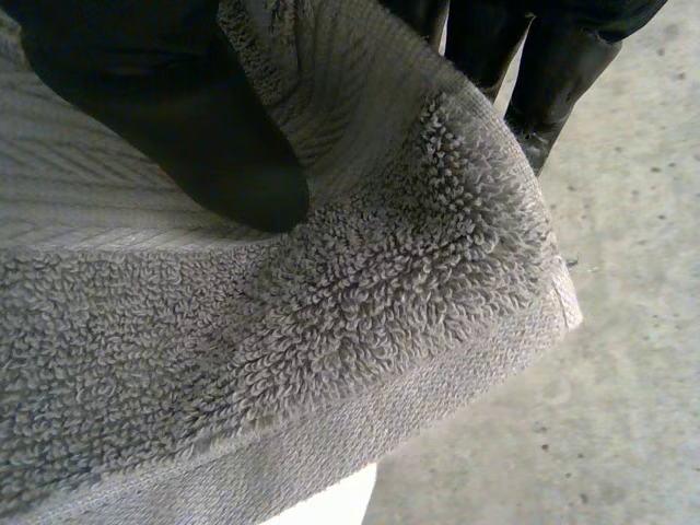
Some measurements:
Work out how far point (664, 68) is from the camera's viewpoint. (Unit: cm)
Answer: 44.6 centimeters.
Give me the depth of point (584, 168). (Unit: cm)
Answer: 47.6 centimeters.
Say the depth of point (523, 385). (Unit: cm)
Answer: 52.0 centimeters.
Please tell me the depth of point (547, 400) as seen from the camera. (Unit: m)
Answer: 0.515 meters.
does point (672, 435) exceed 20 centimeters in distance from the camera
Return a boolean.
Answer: True
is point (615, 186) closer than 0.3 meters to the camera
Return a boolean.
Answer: False
